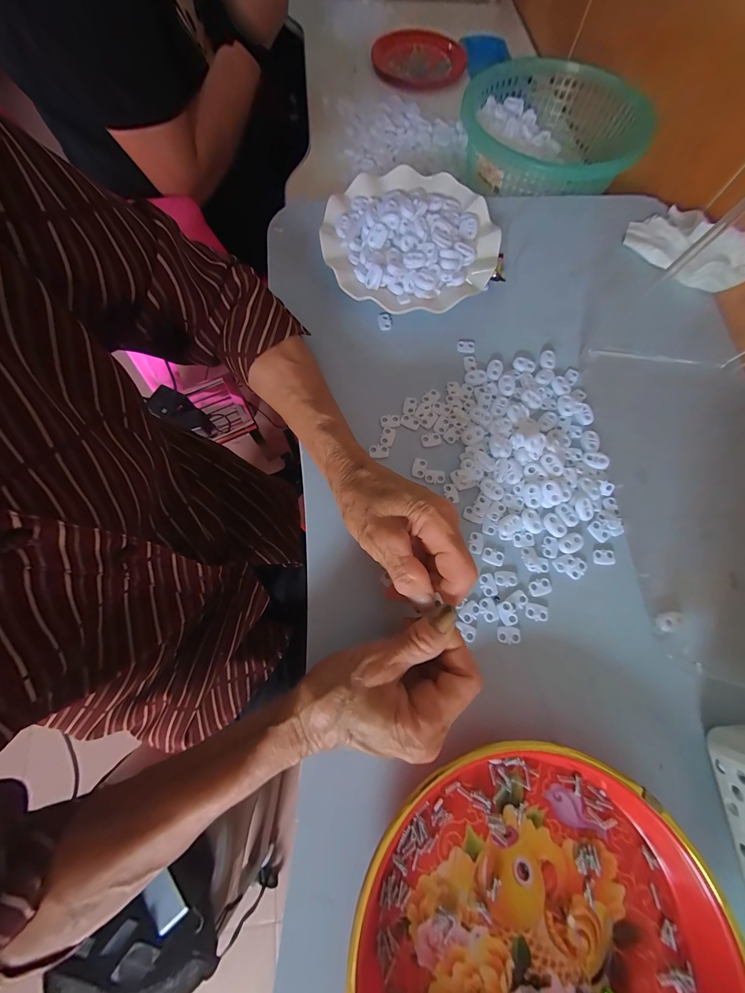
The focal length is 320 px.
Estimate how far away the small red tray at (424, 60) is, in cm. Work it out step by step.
Edge pixels: (371, 60), (466, 60)
True size ≈ 17.7 cm
Size in pixels = 466 − 371 = 95 px
Depth = focal length × true size ÷ size in pixels = 320 × 17.7 ÷ 95 = 59.6 cm
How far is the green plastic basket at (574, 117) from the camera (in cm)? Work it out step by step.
Edge pixels: (461, 123), (656, 123)
True size ≈ 26.7 cm
Size in pixels = 656 − 461 = 195 px
Depth = focal length × true size ÷ size in pixels = 320 × 26.7 ÷ 195 = 43.8 cm
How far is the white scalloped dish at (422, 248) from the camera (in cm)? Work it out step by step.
Edge pixels: (319, 239), (501, 239)
True size ≈ 19.6 cm
Size in pixels = 501 − 319 = 182 px
Depth = focal length × true size ÷ size in pixels = 320 × 19.6 ÷ 182 = 34.5 cm
